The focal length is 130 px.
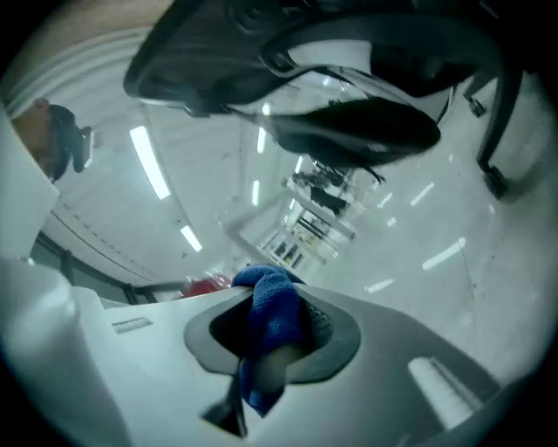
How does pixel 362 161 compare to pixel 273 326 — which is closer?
pixel 273 326

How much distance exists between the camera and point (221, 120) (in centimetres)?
217.0

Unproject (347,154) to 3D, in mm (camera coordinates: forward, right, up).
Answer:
(185, 113, 104)

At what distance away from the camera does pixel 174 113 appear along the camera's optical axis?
4.611 ft

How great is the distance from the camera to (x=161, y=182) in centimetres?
163.8

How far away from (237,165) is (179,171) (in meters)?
1.617

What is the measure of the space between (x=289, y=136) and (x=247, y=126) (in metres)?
3.263

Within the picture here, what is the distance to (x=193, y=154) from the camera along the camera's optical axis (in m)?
2.177

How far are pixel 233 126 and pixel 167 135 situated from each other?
55.80 inches

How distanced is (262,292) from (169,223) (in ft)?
11.492

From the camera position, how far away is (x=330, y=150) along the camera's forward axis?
19.1cm

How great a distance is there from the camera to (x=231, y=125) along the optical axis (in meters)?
2.433

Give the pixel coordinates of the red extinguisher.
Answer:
(207, 284)

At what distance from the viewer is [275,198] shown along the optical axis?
1.062 meters

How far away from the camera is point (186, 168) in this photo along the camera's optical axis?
2.215 m

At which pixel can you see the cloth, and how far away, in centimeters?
(277, 317), 6.7 centimeters

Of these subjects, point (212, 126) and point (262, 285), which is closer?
point (262, 285)

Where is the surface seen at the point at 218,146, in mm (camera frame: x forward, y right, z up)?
(2540, -1282, 1597)

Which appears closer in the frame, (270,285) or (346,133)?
(270,285)
